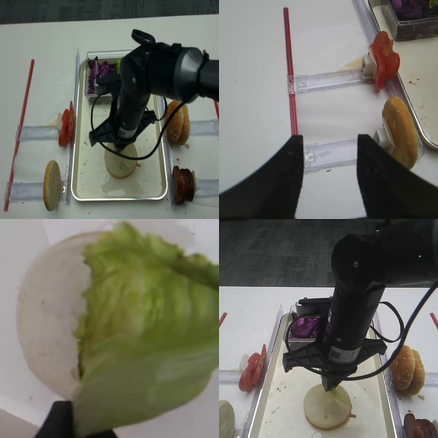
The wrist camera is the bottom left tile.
> Tell me if the point at (39, 259) is beyond 0.1 m from the camera. Return a boolean.
True
> How far away from the viewer does the point at (28, 240) sit? In meters, please. Reply in plain English.
Approximately 0.192 m.
> Not the pixel distance, the real one: how far is the point at (59, 315) from the point at (198, 403)? In meters, please. Reply in plain English.
0.094 m
> How far is the point at (59, 315) from where the picture was taken? In meters, please. Reply in plain English.
0.189 m, roughly.
